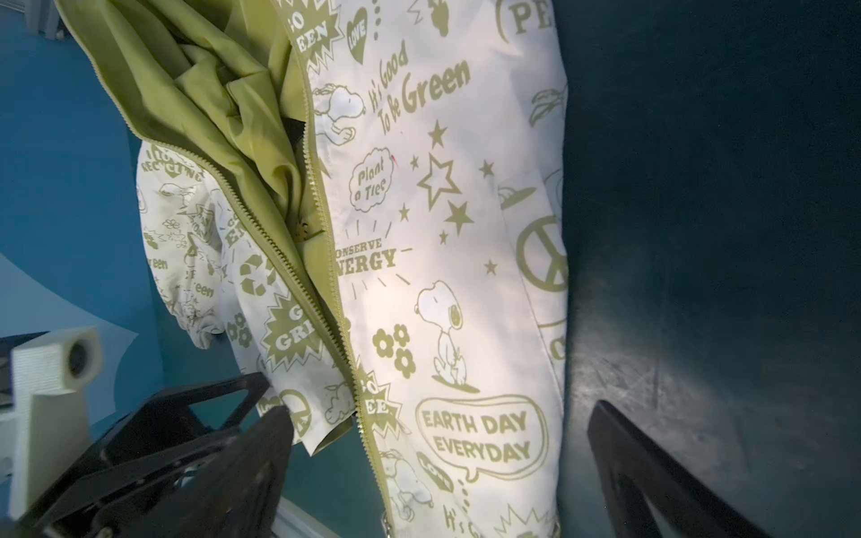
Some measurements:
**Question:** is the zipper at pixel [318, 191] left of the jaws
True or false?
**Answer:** true

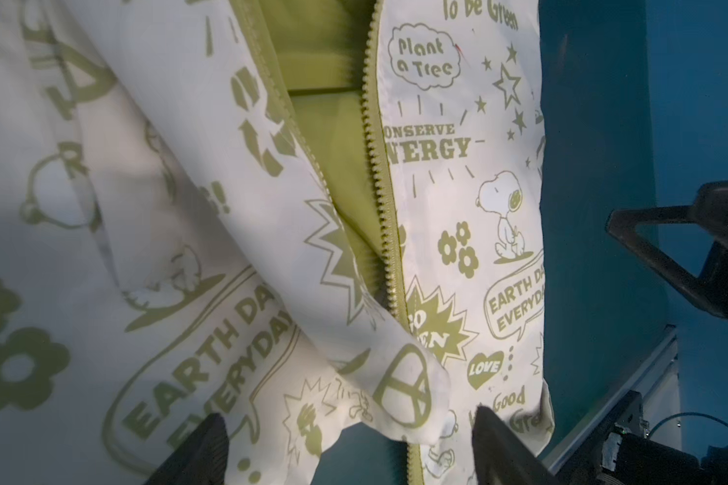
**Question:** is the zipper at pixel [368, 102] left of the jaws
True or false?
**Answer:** false

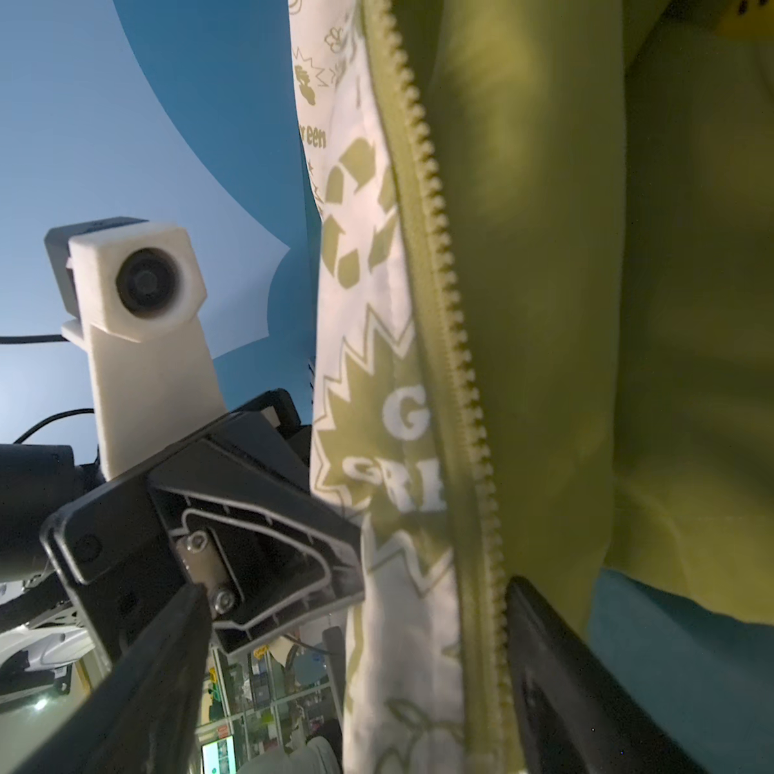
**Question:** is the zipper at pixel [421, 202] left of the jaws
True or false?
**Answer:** false

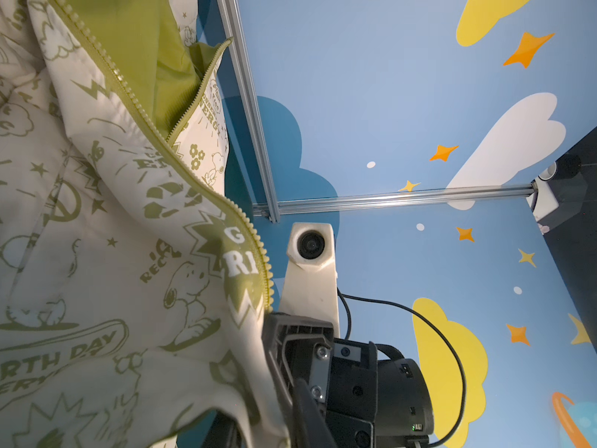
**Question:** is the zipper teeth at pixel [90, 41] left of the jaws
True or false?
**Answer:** true

